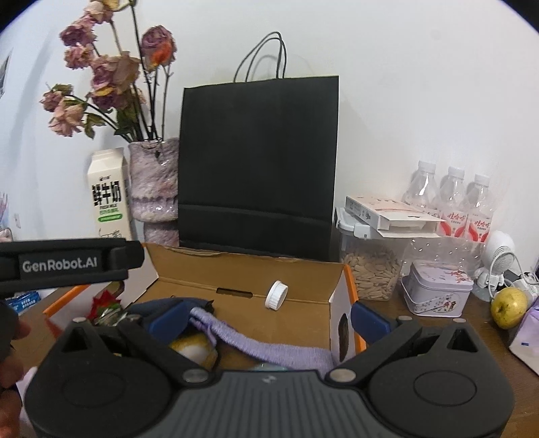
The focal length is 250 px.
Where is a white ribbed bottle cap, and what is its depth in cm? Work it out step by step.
Location: (276, 297)
Endpoints: (270, 308), (282, 283)
Size in the image = √((282 − 270)² + (308 − 283)²) = 28 px
Real size ≈ 3.8 cm
Depth = focal length × real size / size in the image = 250 × 3.8 / 28 = 33.9 cm
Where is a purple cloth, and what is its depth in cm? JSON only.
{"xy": [302, 356], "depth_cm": 24.8}
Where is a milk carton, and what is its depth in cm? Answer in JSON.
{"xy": [107, 172], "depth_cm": 36.6}
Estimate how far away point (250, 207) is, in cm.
36.8
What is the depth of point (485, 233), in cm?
32.7
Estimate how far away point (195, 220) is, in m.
0.400
